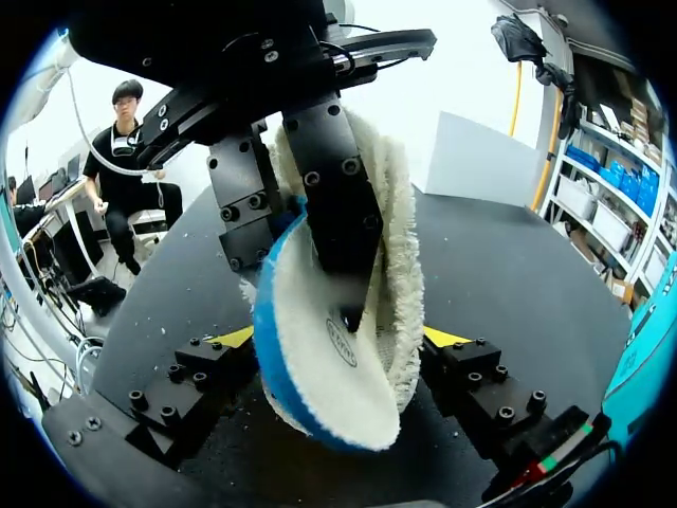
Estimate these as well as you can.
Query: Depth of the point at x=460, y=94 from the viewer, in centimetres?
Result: 111.7 centimetres
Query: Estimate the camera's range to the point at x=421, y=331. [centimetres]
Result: 8.7 centimetres
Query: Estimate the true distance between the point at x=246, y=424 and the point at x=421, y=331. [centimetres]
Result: 9.6 centimetres
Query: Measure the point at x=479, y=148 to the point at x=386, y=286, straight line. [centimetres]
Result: 34.9 centimetres
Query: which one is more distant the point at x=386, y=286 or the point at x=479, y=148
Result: the point at x=479, y=148
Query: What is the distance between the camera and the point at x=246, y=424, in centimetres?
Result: 7.8 centimetres
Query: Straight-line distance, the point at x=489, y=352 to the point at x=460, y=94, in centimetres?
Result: 174.8 centimetres
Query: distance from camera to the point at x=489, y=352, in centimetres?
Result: 6.0 centimetres
